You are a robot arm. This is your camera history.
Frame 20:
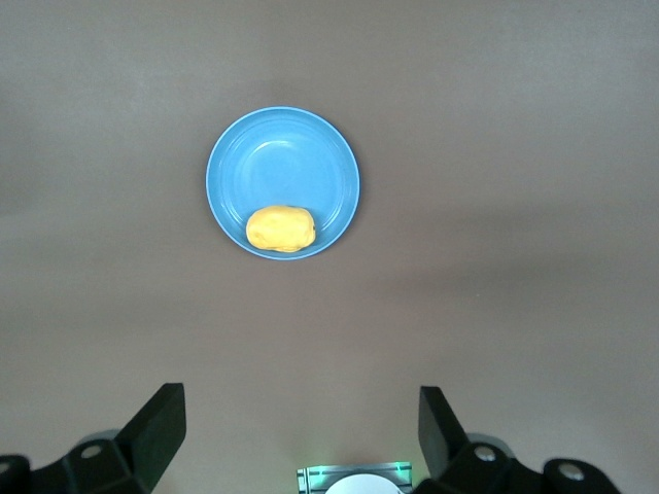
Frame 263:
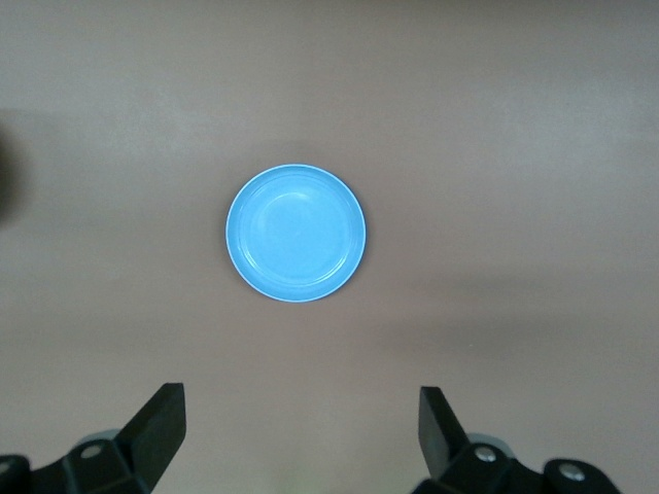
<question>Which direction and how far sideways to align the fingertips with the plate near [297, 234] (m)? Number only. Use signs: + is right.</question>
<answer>-0.036</answer>
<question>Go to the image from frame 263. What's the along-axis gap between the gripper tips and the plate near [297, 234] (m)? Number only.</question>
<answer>0.430</answer>
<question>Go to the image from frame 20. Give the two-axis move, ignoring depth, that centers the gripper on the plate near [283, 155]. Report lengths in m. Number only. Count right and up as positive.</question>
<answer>-0.049, 0.140</answer>
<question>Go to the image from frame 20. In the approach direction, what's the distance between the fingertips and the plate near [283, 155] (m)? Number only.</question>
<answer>0.380</answer>
